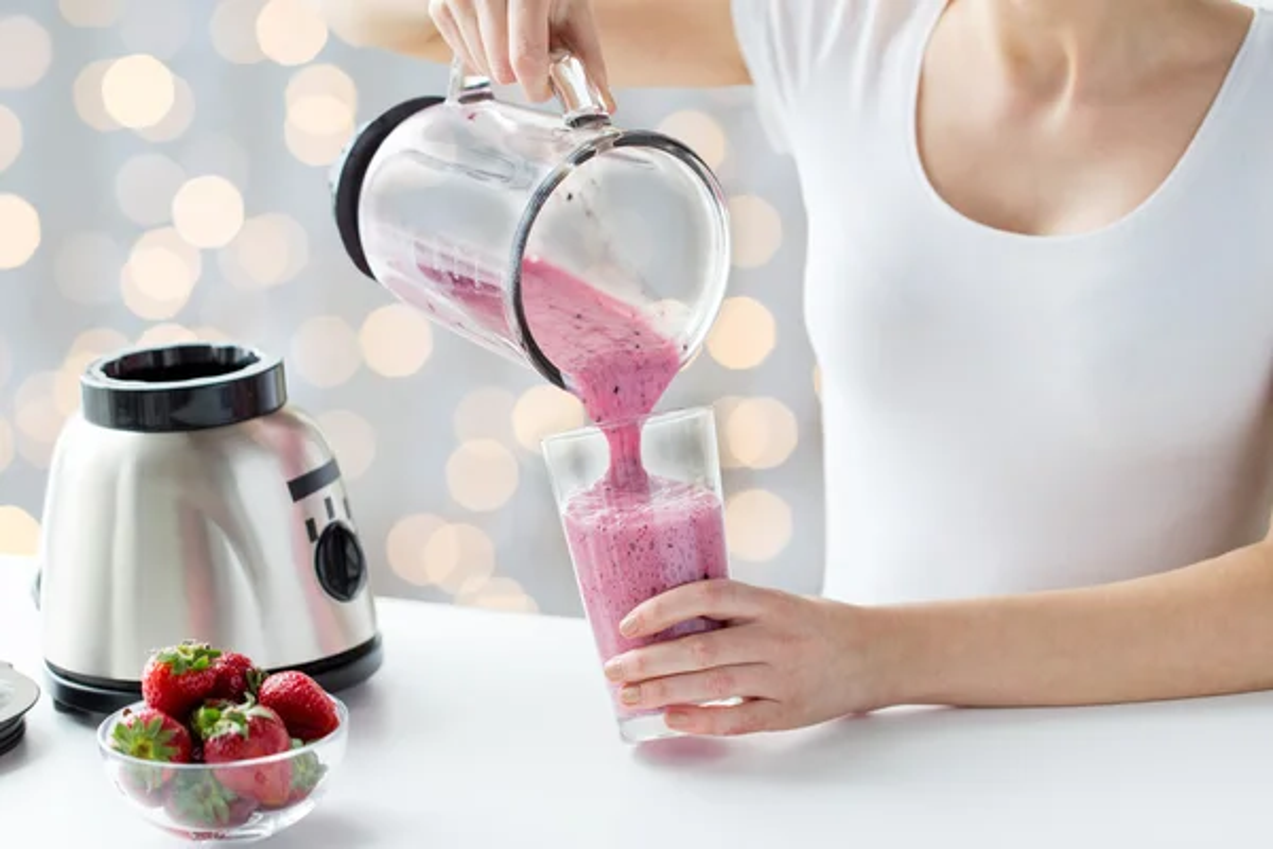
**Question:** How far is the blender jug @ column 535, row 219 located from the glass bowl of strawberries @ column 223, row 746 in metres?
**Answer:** 0.28 m

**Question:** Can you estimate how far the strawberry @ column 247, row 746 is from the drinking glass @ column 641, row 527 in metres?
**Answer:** 0.21 m

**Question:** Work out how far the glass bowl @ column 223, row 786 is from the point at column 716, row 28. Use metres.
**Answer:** 0.67 m

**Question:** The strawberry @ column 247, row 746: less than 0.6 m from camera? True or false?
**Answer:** false

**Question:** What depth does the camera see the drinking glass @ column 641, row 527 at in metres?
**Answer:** 1.24 m

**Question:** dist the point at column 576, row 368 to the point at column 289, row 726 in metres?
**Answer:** 0.21 m

